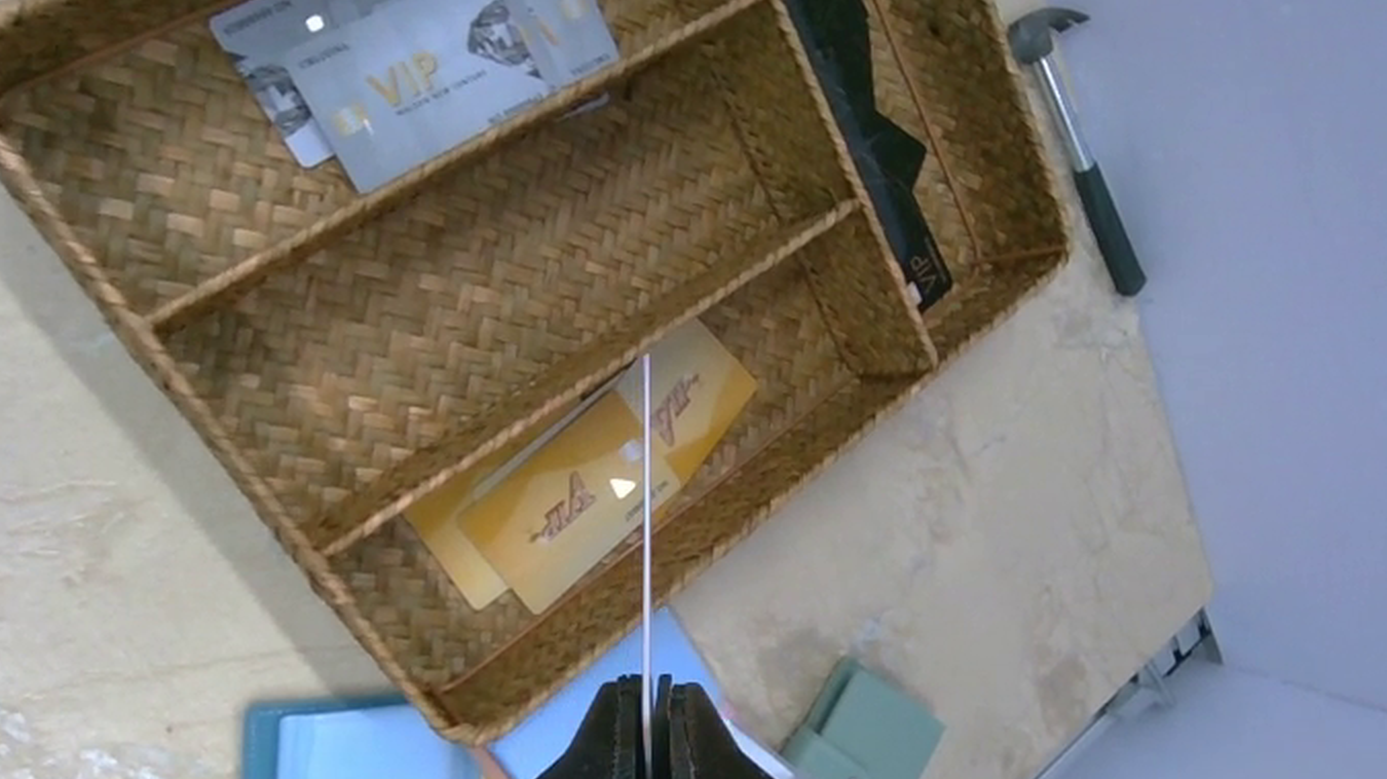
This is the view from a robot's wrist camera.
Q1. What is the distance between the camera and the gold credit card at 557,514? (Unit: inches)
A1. Roughly 14.6 inches

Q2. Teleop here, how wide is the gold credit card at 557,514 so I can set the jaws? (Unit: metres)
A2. Roughly 0.051 metres

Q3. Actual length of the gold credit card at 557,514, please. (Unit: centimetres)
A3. Roughly 8.1 centimetres

